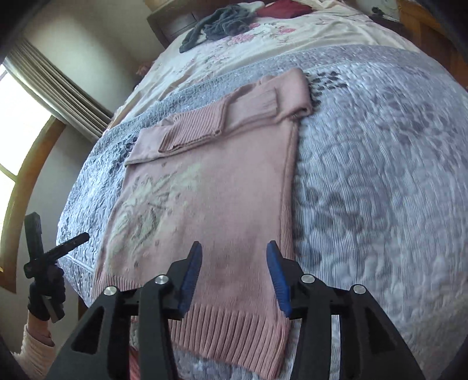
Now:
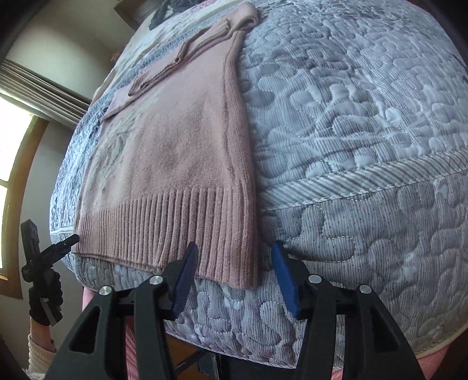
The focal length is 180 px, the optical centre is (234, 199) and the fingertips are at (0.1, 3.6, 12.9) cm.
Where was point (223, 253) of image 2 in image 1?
[258, 361]
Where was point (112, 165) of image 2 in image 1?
[145, 240]
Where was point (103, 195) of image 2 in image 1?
[136, 270]
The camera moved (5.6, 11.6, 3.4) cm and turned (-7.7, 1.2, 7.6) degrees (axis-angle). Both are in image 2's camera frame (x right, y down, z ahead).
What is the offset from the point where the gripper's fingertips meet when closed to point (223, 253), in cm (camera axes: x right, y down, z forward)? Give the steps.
Same point in image 1: (258, 361)
Lens distortion: too large to triangulate
Depth by eye ~ 12.9 cm
Right of the camera = (x - centre x) * depth / focal length = (223 - 234) * 12.9 / 180 = -0.8 cm
Down from the camera = (y - centre y) * depth / focal length = (253 - 199) * 12.9 / 180 = 3.9 cm
Offset = (right, down, depth) - fingertips = (-0.8, 3.9, 12.9) - (0.1, 3.6, 12.9) = (-0.9, 0.3, 0.0) cm
Is that point where the fingertips would close? yes
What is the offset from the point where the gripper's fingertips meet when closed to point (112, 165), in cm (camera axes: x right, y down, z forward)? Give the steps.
Same point in image 1: (145, 240)
Lens distortion: too large to triangulate
Depth by eye ~ 26.1 cm
Right of the camera ~ -21.4 cm
Down from the camera ~ -6.0 cm
Offset = (right, down, depth) - fingertips = (-21.4, -6.0, 26.1) - (0.1, 3.6, 12.9) = (-21.5, -9.6, 13.2) cm
Is that point where the fingertips would close? no
